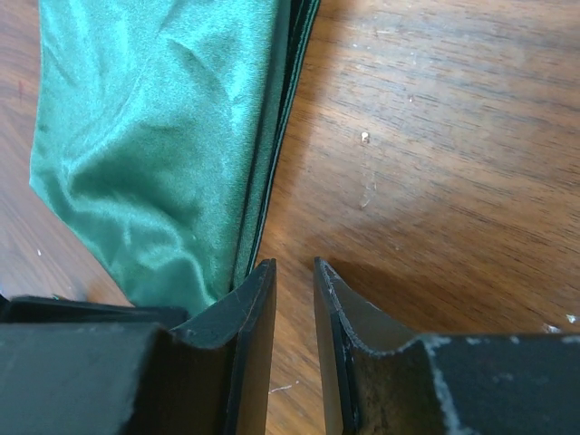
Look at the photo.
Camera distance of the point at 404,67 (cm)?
The point at 404,67 sits about 11.1 cm away.
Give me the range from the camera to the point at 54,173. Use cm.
I'd estimate 28.3 cm.
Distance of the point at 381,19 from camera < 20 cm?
yes
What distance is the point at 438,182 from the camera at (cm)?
Looks like 11.4 cm.
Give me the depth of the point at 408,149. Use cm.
I'd estimate 11.7 cm.
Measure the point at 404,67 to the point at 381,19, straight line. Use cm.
I get 1.7 cm.
